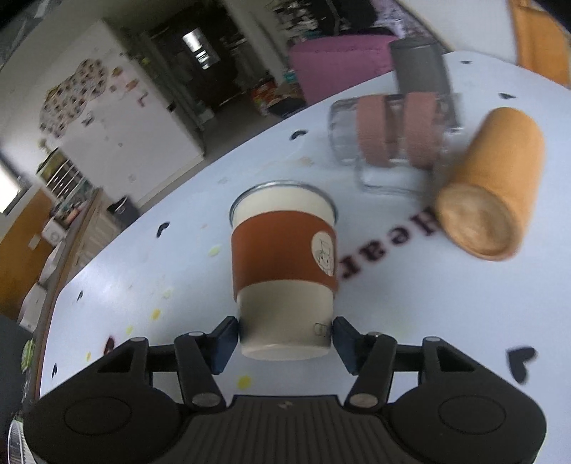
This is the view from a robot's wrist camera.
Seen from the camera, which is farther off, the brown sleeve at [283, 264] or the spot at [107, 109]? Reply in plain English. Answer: Farther: the spot at [107, 109]
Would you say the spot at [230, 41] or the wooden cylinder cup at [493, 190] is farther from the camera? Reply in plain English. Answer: The spot at [230, 41] is further away.
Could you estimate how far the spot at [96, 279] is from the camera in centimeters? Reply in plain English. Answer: Roughly 39.9 centimeters from the viewpoint.
